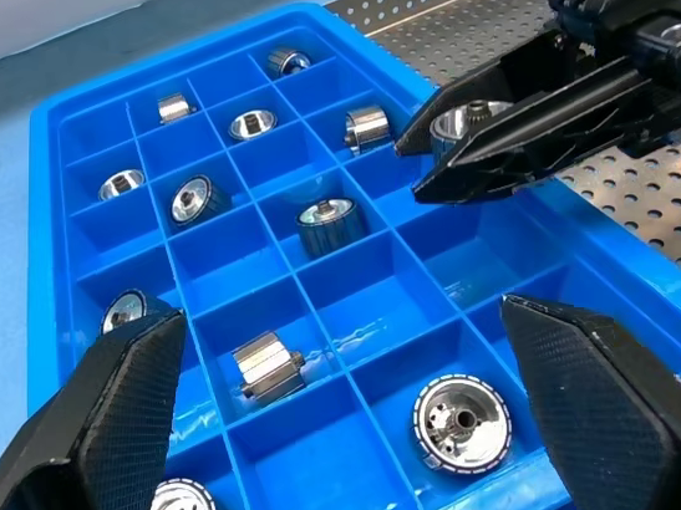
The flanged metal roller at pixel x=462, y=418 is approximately 3.6 centimetres in width.
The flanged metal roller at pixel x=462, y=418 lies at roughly 18.9 centimetres from the camera.
